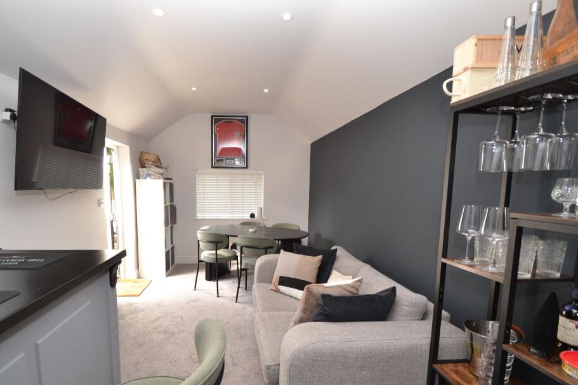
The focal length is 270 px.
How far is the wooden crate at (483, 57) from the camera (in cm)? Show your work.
Edges: (453, 56), (522, 43)
Physical size: about 29.9 cm
Apparent size = sqrt((522 - 453)^2 + (56 - 43)^2) = 70 px
Depth = focal length * physical size / apparent size = 270 * 29.9 / 70 = 115.3 cm
